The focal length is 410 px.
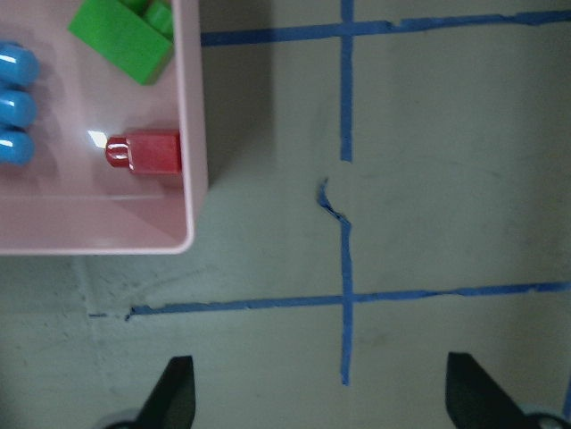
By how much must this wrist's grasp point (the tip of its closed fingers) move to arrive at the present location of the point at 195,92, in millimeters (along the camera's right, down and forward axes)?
(-77, -144, 134)

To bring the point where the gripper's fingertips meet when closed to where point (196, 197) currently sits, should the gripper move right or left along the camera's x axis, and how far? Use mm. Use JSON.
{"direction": "left", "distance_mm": 74}

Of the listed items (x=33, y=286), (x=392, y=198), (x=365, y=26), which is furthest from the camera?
(x=33, y=286)

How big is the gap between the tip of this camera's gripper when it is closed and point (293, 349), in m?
0.268

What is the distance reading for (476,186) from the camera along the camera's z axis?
0.365 meters

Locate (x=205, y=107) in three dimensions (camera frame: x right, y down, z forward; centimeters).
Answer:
(-6.7, -8.8, 34.2)

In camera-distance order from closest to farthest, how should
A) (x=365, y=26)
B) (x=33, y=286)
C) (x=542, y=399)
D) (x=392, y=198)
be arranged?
(x=365, y=26) → (x=392, y=198) → (x=33, y=286) → (x=542, y=399)

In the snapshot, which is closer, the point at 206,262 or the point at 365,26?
the point at 365,26

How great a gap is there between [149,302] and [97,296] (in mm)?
49

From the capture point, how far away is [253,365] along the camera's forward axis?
42.2cm

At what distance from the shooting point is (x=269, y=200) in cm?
36.7

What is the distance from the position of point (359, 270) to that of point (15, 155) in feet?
0.991

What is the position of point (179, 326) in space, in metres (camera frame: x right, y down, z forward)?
(-0.105, 0.110, 0.407)

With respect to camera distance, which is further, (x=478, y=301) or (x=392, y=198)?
(x=478, y=301)

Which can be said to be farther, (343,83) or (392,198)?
(392,198)

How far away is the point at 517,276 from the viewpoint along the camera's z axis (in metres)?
0.393

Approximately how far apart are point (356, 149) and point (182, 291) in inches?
8.20

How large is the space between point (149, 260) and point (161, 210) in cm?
7.4

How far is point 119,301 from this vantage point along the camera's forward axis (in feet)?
1.305

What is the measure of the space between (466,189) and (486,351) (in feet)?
0.575

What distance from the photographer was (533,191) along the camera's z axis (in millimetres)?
367

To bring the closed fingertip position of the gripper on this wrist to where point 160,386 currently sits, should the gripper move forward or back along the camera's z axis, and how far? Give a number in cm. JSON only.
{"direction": "back", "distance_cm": 3.7}

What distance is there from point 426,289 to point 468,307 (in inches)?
1.90

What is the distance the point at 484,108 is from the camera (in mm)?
344

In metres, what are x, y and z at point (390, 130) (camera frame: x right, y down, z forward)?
(0.086, -0.070, 0.349)

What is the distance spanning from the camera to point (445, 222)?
37.5cm

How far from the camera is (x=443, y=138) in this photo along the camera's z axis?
0.351 meters
